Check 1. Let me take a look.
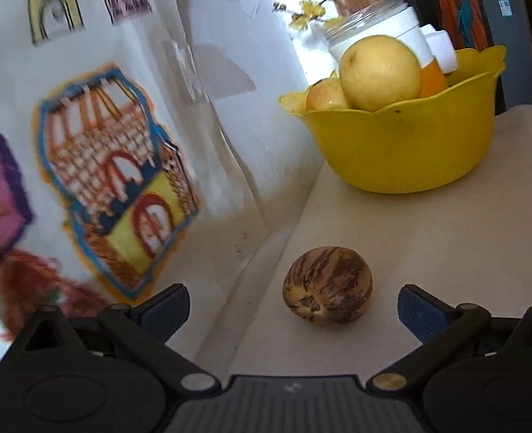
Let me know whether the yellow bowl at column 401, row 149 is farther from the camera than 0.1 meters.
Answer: yep
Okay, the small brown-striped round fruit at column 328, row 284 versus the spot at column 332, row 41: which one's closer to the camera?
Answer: the small brown-striped round fruit at column 328, row 284
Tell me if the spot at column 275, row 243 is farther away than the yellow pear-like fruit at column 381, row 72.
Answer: yep
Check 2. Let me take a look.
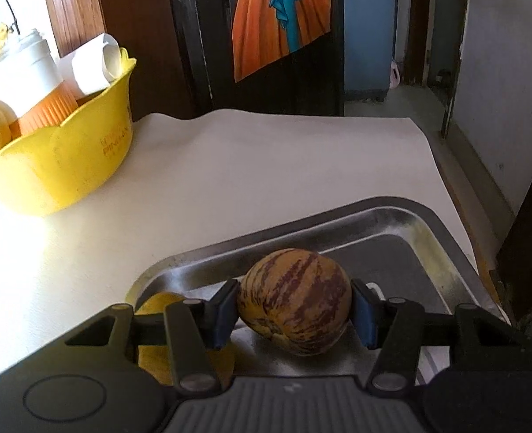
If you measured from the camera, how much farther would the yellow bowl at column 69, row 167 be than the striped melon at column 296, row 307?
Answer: around 0.119 meters
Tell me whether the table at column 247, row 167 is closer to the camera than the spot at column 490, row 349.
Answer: nope
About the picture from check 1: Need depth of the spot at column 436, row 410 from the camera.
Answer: around 0.043 meters
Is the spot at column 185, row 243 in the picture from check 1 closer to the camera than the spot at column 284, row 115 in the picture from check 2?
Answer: yep
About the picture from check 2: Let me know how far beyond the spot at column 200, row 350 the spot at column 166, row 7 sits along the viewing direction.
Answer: around 0.364 meters
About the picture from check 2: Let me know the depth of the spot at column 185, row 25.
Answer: around 0.492 meters
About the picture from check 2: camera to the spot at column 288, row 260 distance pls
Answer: around 0.132 meters
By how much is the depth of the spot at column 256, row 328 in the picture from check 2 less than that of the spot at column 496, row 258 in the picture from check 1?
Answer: 0.037 meters
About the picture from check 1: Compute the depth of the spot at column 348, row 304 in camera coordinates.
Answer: around 0.167 meters
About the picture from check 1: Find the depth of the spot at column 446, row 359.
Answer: around 0.062 meters
